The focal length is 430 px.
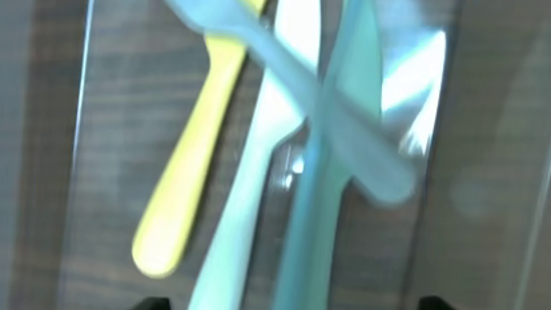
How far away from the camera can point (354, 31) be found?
18.2cm

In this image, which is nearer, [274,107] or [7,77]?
[274,107]

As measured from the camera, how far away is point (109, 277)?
0.683 ft

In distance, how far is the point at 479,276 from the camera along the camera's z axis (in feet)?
0.609

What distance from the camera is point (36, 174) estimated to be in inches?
8.25

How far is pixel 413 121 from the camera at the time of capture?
18.5 centimetres

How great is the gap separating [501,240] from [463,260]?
0.018 metres

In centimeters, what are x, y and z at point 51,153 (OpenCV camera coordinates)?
(-10.7, -0.1, 20.8)

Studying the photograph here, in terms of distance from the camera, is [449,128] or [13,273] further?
[13,273]

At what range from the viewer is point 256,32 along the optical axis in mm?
181

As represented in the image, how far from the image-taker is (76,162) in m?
0.206

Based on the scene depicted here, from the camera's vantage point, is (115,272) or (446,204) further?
(115,272)

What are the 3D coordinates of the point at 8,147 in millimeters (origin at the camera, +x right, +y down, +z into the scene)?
(-128, -4, 211)

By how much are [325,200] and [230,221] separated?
4.2 cm

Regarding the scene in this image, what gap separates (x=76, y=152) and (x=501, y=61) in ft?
0.639

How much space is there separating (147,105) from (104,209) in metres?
0.054

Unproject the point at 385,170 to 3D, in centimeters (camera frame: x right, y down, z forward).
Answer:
(4.8, 0.7, 18.7)

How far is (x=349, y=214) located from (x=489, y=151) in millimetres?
66

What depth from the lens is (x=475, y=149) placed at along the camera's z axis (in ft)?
0.599

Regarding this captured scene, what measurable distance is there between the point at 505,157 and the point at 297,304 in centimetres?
11.1

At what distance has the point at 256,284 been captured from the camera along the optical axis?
0.199m
